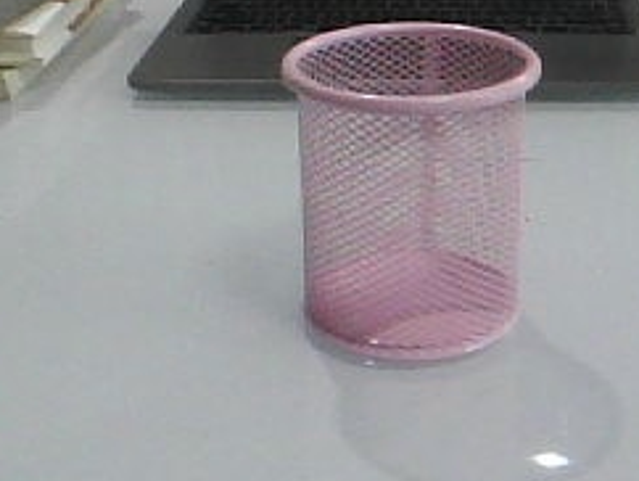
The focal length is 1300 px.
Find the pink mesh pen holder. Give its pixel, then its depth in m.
(413, 133), 0.419 m
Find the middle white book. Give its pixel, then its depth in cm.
(30, 35), 71.5 cm
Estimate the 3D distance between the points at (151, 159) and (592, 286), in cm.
24.4
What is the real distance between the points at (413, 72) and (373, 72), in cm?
1.5
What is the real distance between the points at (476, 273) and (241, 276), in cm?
11.9
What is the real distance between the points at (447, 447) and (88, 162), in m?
0.298
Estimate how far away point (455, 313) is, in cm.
45.0
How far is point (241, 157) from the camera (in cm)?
64.6
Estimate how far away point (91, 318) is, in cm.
49.1
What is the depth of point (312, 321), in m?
0.472
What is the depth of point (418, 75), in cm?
49.5
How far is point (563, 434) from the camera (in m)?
0.420
